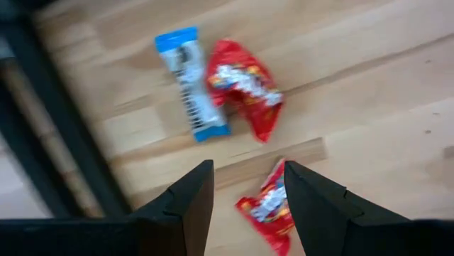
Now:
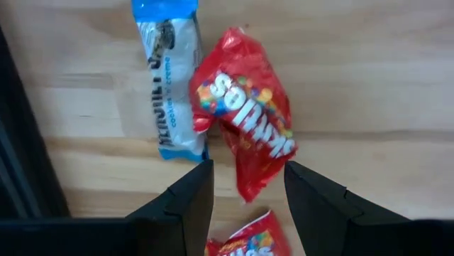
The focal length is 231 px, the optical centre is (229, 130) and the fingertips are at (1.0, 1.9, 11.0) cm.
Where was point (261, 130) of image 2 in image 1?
[257, 89]
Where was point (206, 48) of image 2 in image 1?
[207, 57]
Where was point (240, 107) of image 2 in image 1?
[239, 79]
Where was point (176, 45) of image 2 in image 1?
[190, 58]
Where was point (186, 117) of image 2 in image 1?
[207, 102]
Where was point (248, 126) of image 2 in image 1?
[247, 88]
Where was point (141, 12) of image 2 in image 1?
[162, 46]
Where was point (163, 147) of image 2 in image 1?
[196, 130]
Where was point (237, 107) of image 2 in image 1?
[237, 80]
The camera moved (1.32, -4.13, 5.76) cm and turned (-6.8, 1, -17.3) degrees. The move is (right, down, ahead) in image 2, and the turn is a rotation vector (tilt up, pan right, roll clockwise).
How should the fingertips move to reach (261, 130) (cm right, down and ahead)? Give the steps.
Match in image 1: (257, 89)
Lens distortion: small
Without the rotation = (257, 89) rotated by (6.8, -1, 17.3) degrees = (269, 71)
Parallax in y = 71 - 130 = -59 px
Pixels from centre = 71 - 130 = -59 px
Depth = (focal length * move down - pixels from centre * move ahead) / parallax = (231 * (-4.13) - (-59) * 5.76) / (-59) = (-954.03 - (-339.84)) / (-59) = -614.19 / (-59) = 10.4 cm
Right of the camera = (x - centre x) * depth / focal length = (261 - 229) * 10.4 / 231 = 1.4 cm
Down from the camera = (y - centre y) * depth / focal length = (130 - 130) * 10.4 / 231 = 0.0 cm
From the fingertips = (right, down, depth) - fingertips = (1.4, 0.0, 10.4) - (1.0, 1.9, 11.0) = (0.4, -1.9, -0.6) cm
Between the fingers? no
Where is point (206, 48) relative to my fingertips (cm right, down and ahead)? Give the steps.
Match in image 1: (207, 57)
Lens distortion: small
Without the rotation = (207, 57) rotated by (6.8, -1, 17.3) degrees = (230, 22)
Parallax in y = 22 - 48 = -26 px
Pixels from centre = 22 - 130 = -108 px
Depth = (focal length * move down - pixels from centre * move ahead) / parallax = (231 * (-4.13) - (-108) * 5.76) / (-26) = (-954.03 - (-622.08)) / (-26) = -331.95 / (-26) = 12.8 cm
Right of the camera = (x - centre x) * depth / focal length = (206 - 229) * 12.8 / 231 = -1.3 cm
Down from the camera = (y - centre y) * depth / focal length = (48 - 130) * 12.8 / 231 = -4.5 cm
From the fingertips = (right, down, depth) - fingertips = (-1.3, -4.5, 12.8) - (1.0, 1.9, 11.0) = (-2.3, -6.4, 1.8) cm
Between the fingers? no
